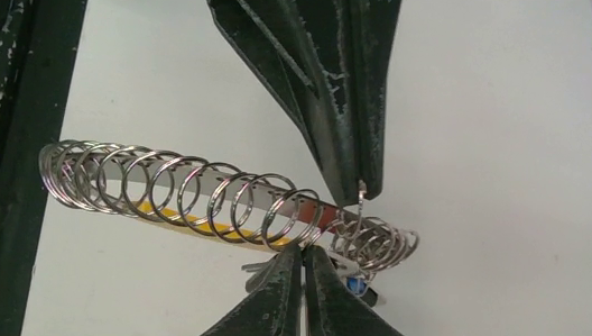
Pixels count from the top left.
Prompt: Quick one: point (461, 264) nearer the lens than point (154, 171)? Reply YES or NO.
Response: NO

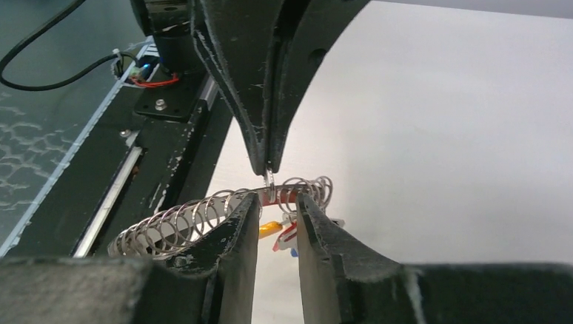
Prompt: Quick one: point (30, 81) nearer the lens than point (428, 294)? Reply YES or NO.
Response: NO

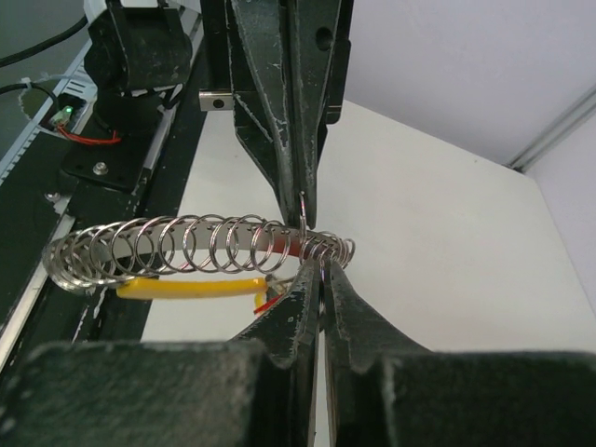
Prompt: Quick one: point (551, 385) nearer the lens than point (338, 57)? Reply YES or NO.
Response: YES

